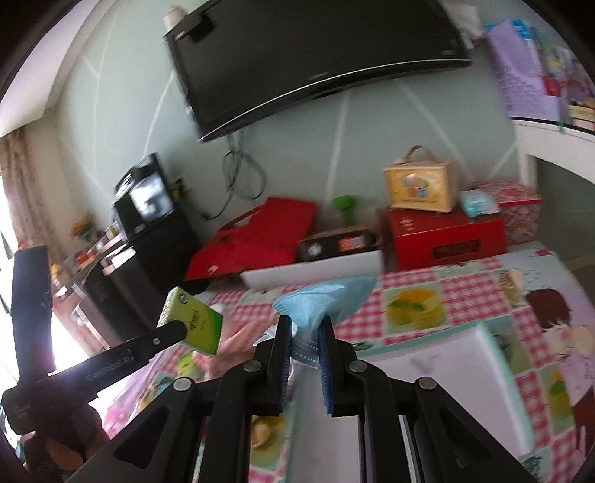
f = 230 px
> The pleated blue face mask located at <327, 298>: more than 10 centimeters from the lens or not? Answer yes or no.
yes
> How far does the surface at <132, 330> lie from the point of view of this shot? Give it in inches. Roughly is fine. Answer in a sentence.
From the lens, the surface at <132, 330> is about 26 inches away.
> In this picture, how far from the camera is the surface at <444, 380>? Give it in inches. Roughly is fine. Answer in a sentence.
Seen from the camera, the surface at <444, 380> lies at a depth of 9 inches.
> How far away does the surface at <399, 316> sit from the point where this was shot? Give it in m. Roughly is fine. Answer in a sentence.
Seen from the camera, the surface at <399, 316> lies at a depth of 0.37 meters.
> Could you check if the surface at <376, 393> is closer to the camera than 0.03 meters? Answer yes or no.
no
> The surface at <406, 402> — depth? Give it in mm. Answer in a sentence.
The distance from the camera to the surface at <406, 402> is 62 millimeters.
